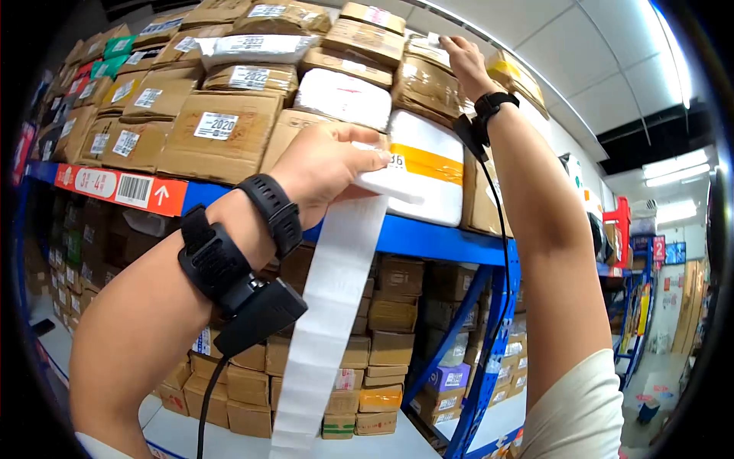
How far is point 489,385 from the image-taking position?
0.344m

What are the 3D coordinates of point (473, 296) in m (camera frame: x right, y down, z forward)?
(0.237, 0.155, 0.475)

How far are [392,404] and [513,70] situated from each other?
3.007 feet

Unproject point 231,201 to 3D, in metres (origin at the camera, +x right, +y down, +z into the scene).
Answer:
(-0.082, -0.016, 0.125)

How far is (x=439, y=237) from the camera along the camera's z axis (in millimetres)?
347

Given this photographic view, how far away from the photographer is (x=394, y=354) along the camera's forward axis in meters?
0.491

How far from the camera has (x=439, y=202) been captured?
1.104ft

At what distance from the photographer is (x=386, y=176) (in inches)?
12.59

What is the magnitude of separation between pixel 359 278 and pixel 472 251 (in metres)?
0.205

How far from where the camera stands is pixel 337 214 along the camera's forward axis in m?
0.242

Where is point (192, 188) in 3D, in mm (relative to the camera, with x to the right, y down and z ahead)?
(-226, -51, 241)

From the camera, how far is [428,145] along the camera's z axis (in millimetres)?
347

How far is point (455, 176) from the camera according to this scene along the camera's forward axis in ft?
1.159

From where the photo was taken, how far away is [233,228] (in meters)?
0.121

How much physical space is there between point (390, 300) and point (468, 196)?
0.295 meters

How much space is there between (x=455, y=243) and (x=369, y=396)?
0.418 meters

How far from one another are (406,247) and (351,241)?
0.386 feet
